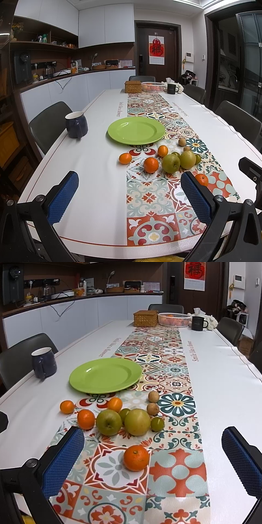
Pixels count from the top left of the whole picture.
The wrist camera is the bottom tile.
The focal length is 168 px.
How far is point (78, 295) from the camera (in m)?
1.734
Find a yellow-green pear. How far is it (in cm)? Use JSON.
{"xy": [137, 422], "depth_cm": 28.7}
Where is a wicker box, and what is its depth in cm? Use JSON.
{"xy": [145, 318], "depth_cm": 112.2}
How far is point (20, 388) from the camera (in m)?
0.425
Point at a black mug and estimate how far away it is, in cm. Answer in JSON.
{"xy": [198, 323], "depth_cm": 107.8}
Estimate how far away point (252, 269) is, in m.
1.652
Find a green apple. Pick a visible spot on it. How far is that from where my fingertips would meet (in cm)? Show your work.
Where the fingertips would meet: at (154, 423), depth ≈ 12.9 cm
Green apple: at (108, 422), depth ≈ 28.2 cm
Forward = object depth - fingertip depth = 28.2 - 12.9 = 15.3 cm
Right of the fingertips ≈ -7.9 cm
Down from the fingertips ≈ 4.3 cm
Total distance = sqrt(forward^2 + right^2 + down^2) = sqrt(15.3^2 + (-7.9)^2 + 4.3^2) = 17.7 cm
